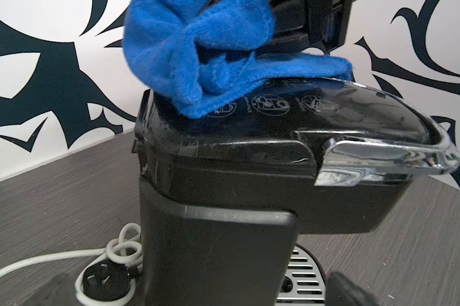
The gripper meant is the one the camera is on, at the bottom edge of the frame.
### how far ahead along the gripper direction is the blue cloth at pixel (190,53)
Looks like 2.8 in.

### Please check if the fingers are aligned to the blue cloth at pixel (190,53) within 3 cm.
No

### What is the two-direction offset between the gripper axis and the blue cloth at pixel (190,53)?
The gripper should go 0.1 in left and 2.6 in up.

